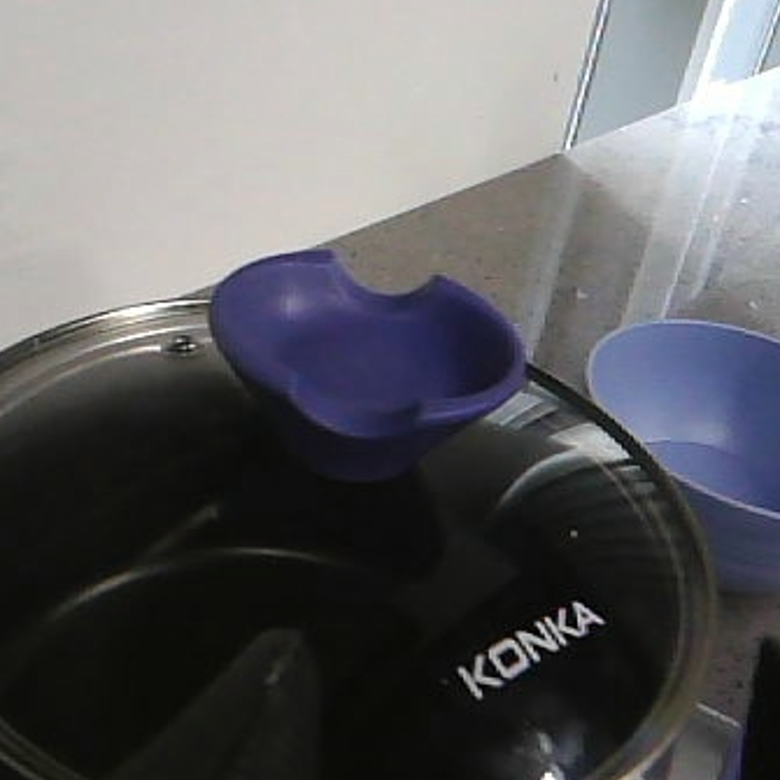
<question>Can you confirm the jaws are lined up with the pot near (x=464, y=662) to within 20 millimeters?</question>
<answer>No</answer>
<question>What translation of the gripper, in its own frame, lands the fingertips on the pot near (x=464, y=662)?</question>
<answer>Left 12 millimeters; down 48 millimeters; forward 81 millimeters</answer>
